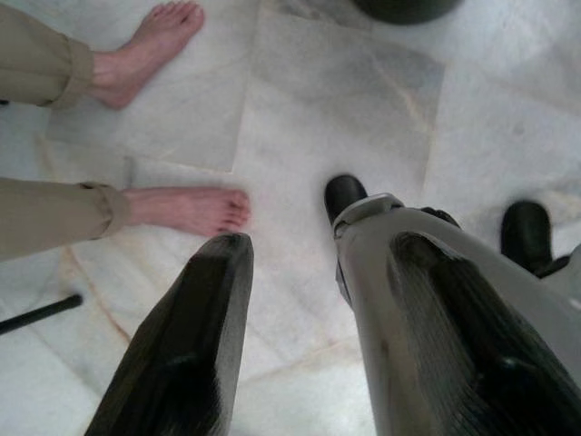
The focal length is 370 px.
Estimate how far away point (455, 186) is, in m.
0.615
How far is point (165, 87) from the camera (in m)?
0.666
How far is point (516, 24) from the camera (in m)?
0.597
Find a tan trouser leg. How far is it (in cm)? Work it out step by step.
Pixel: (45, 65)
Edge pixels: (36, 104), (48, 27)
Size in the image = √((48 - 36)² + (104 - 27)²) = 78 px
Physical size ≈ 10.9 cm
Depth = focal length × physical size / size in the image = 370 × 10.9 / 78 = 51.7 cm
